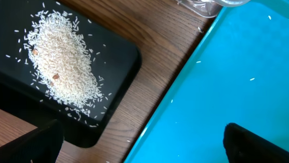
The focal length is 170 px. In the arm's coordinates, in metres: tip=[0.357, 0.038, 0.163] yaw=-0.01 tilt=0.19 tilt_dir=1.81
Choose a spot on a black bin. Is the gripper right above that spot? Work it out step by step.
Black bin: pixel (118, 64)
Spot straight below the gripper: (148, 61)
Error right in the image ≈ -0.048 m
Error up in the image ≈ -0.004 m
Image right, in the arm's axes = (cos(yaw), sin(yaw)) = (cos(-0.01), sin(-0.01)) = (1.000, -0.010)
Image up, in the arm's axes = (-sin(yaw), cos(yaw)) = (0.010, 1.000)
Move = error right × image right + error up × image up = -0.048 × (1.000, -0.010) + (-0.004) × (0.010, 1.000) = (-0.048, -0.004) m
New position = tip + move = (0.357, 0.038) + (-0.048, -0.004) = (0.309, 0.034) m
Length of the move = √((-0.048)² + (-0.004)²) = 0.048 m
Lined up (within 0.02 m)? 0.048 ≥ 0.02, so no
